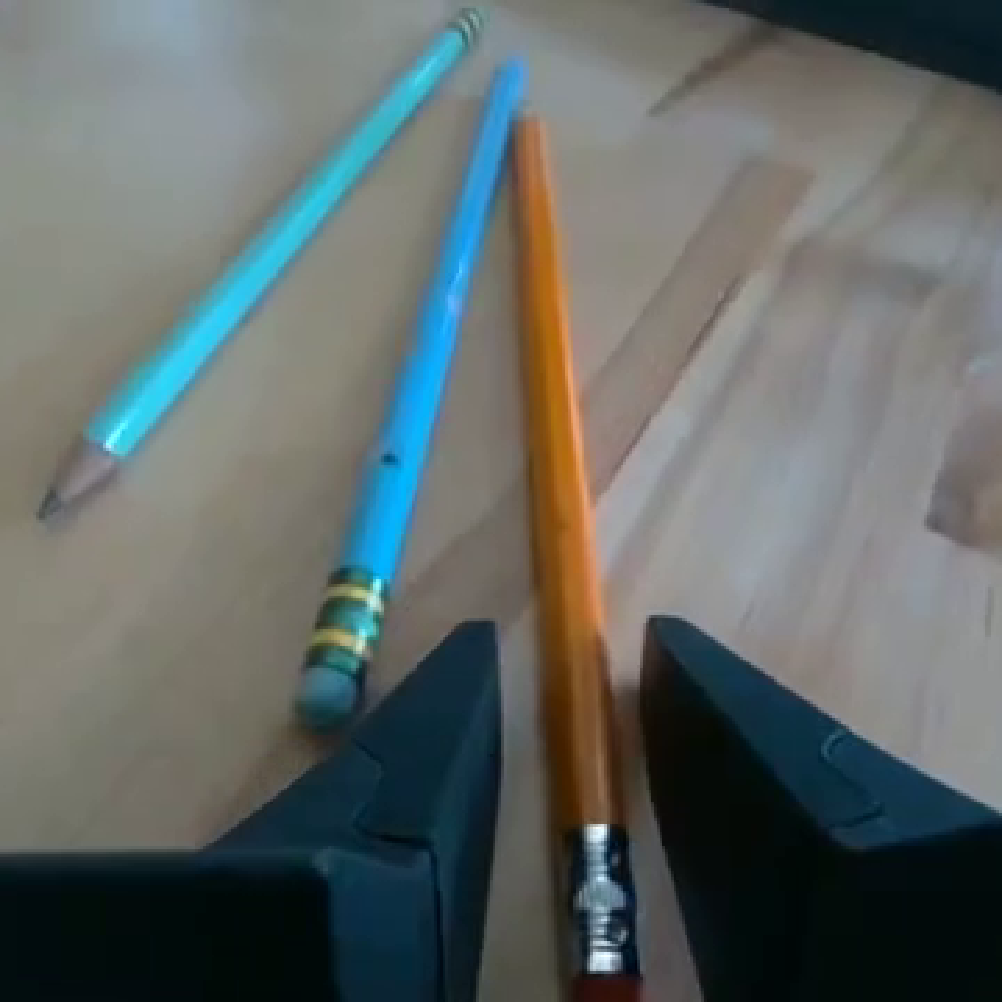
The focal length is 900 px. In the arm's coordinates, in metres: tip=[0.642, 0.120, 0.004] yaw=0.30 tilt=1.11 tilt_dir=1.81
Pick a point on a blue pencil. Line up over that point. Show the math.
Blue pencil: at (424, 363)
Going straight down, the gripper lands at: (566, 656)
Gap right in the picture ~ -0.019 m
Gap up in the picture ~ 0.052 m
Picture right, in the arm's axes = (cos(yaw), sin(yaw)) = (cos(0.30), sin(0.30)) = (0.955, 0.296)
Picture up, in the arm's axes = (-sin(yaw), cos(yaw)) = (-0.296, 0.955)
Move = gap right * picture right + gap up * picture up = -0.019 * (0.955, 0.296) + 0.052 * (-0.296, 0.955) = (-0.034, 0.044) m
Target = tip + move = (0.642, 0.120) + (-0.034, 0.044) = (0.608, 0.164) m
Distance to move = sqrt((-0.034)**2 + 0.044**2) = 0.056 m
Lined up to begin with (within 0.02 m)? 0.056 >= 0.02, so no
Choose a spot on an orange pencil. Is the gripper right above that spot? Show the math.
Orange pencil: at (546, 474)
Going straight down, the gripper lands at: (566, 656)
Gap right in the picture ~ -0.001 m
Gap up in the picture ~ 0.028 m
Picture right, in the arm's axes = (cos(yaw), sin(yaw)) = (cos(0.30), sin(0.30)) = (0.955, 0.296)
Picture up, in the arm's axes = (-sin(yaw), cos(yaw)) = (-0.296, 0.955)
Move = gap right * picture right + gap up * picture up = -0.001 * (0.955, 0.296) + 0.028 * (-0.296, 0.955) = (-0.009, 0.026) m
Target = tip + move = (0.642, 0.120) + (-0.009, 0.026) = (0.633, 0.146) m
Distance to move = sqrt((-0.009)**2 + 0.026**2) = 0.028 m
Lined up (within 0.02 m)? 0.028 >= 0.02, so no
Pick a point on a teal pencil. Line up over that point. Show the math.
Teal pencil: at (268, 265)
Going straight down, the gripper lands at: (566, 656)
Gap right in the picture ~ -0.047 m
Gap up in the picture ~ 0.075 m
Picture right, in the arm's axes = (cos(yaw), sin(yaw)) = (cos(0.30), sin(0.30)) = (0.955, 0.296)
Picture up, in the arm's axes = (-sin(yaw), cos(yaw)) = (-0.296, 0.955)
Move = gap right * picture right + gap up * picture up = -0.047 * (0.955, 0.296) + 0.075 * (-0.296, 0.955) = (-0.067, 0.058) m
Target = tip + move = (0.642, 0.120) + (-0.067, 0.058) = (0.575, 0.178) m
Distance to move = sqrt((-0.067)**2 + 0.058**2) = 0.089 m
Lined up to begin with (within 0.02 m)? 0.089 >= 0.02, so no
